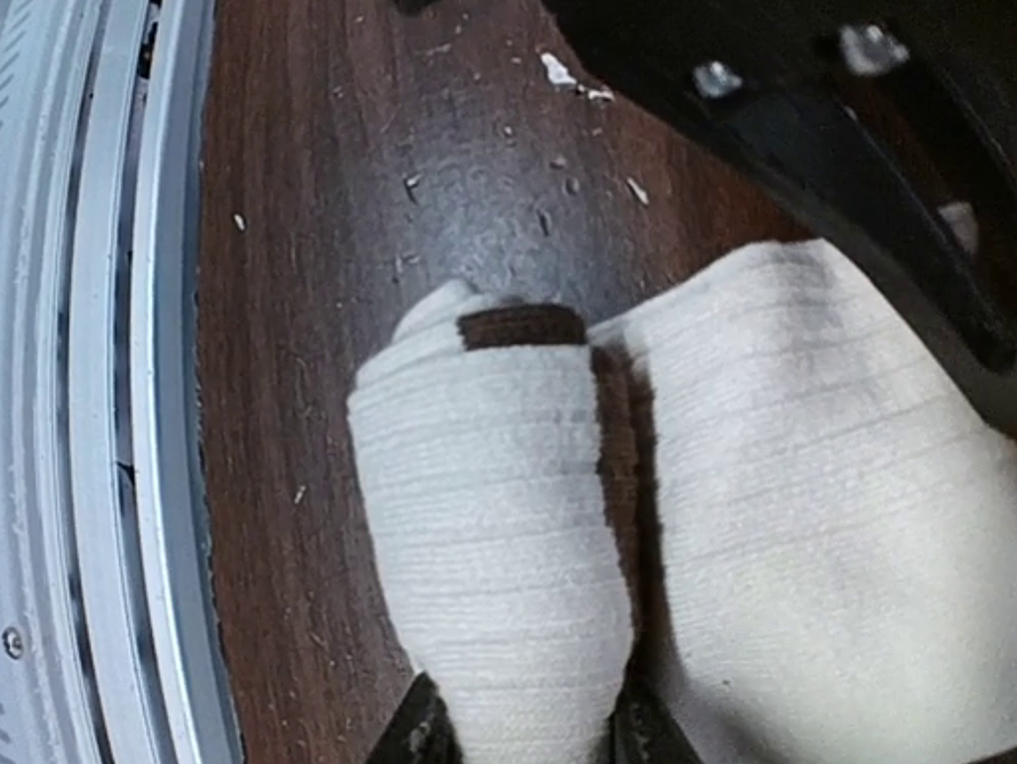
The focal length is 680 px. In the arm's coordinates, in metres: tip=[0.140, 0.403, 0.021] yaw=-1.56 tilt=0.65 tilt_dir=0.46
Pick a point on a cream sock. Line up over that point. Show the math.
Cream sock: at (493, 525)
Spot straight below the gripper: (532, 702)
Error right in the picture ≈ 0.001 m
Error up in the picture ≈ 0.029 m
Picture right, in the arm's axes = (cos(yaw), sin(yaw)) = (cos(-1.56), sin(-1.56)) = (0.011, -1.000)
Picture up, in the arm's axes = (-sin(yaw), cos(yaw)) = (1.000, 0.011)
Move = error right * picture right + error up * picture up = 0.001 * (0.011, -1.000) + 0.029 * (1.000, 0.011) = (0.029, -0.001) m
New position = tip + move = (0.140, 0.403) + (0.029, -0.001) = (0.169, 0.402) m
Length of the move = sqrt(0.029^2 + (-0.001)^2) = 0.029 m
Already lined up (within 0.02 m)? 0.029 >= 0.02, so no
